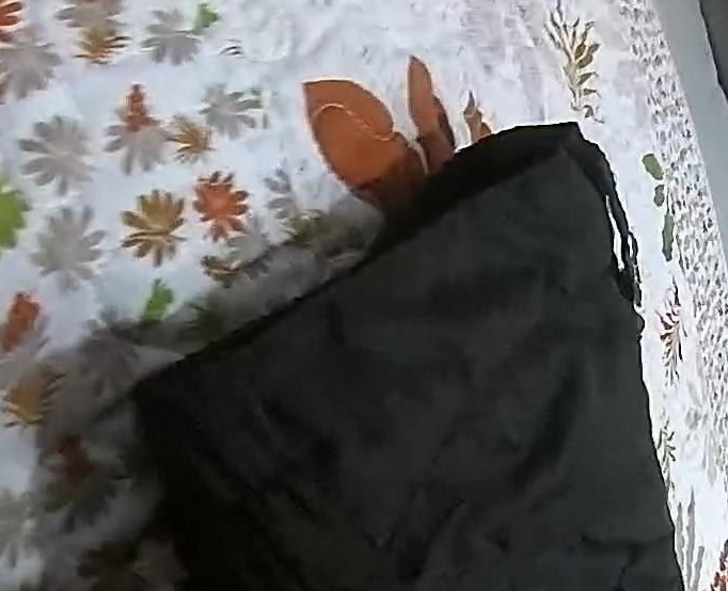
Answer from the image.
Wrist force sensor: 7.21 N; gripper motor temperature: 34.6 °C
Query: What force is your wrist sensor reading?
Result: 7.21 N
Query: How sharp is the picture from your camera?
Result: The picture is rather soft and blurry, with little fine detail visible.
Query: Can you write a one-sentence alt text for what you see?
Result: A black cloth item lies on a white floral-patterned cloth, with orange-brown pieces showing beyond its upper edge.
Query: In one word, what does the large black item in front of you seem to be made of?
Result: Fabric
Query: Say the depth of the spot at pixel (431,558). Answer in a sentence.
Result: The spot at pixel (431,558) appears at a camera distance of 12.5 cm.
